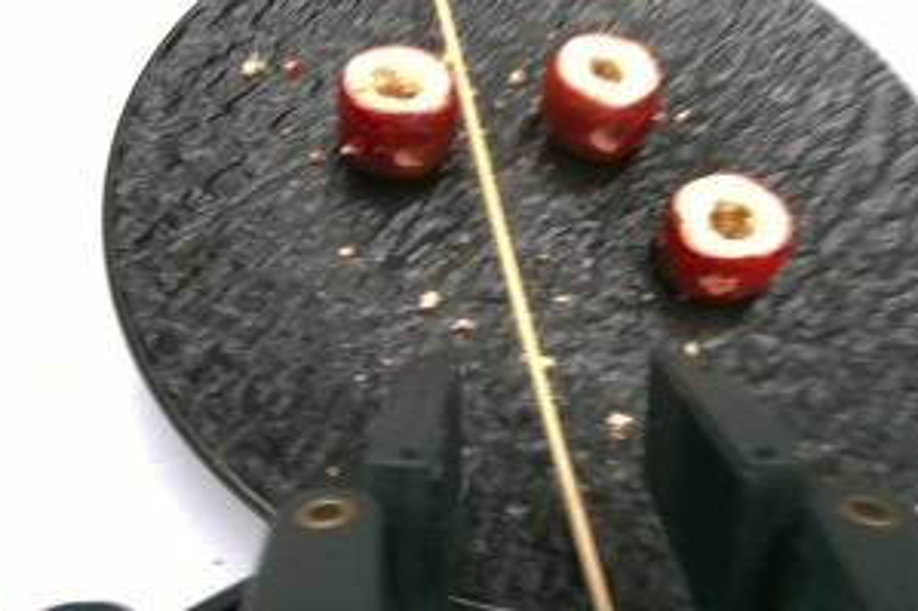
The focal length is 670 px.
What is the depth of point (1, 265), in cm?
15.7
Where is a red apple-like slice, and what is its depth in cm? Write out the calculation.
Position in the image: (397, 108)
Edges: (397, 47), (397, 176)
Span in pixels = 176 - 47 = 129 px
True span ~ 3.1 cm
Depth = focal length * true span / span in pixels = 670 * 3.1 / 129 = 16.1 cm
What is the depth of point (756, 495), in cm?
7.2
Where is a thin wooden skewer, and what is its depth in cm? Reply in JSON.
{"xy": [591, 566], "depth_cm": 12.0}
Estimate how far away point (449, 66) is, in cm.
18.3
